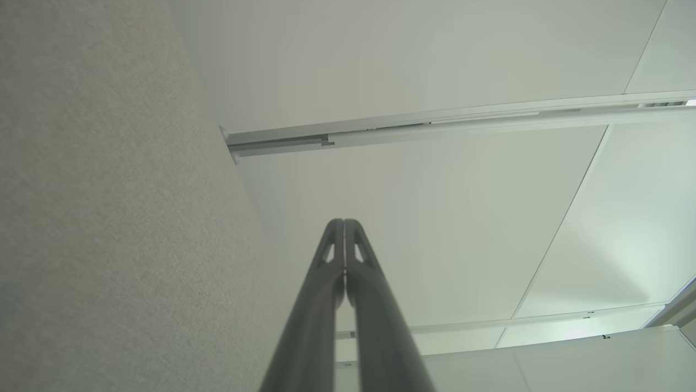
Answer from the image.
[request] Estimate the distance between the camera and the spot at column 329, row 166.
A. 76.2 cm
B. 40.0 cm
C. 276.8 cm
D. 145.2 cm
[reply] A.
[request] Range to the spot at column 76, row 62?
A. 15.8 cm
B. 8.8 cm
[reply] A.
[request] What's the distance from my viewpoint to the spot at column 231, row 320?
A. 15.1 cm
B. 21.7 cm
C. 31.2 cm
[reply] C.
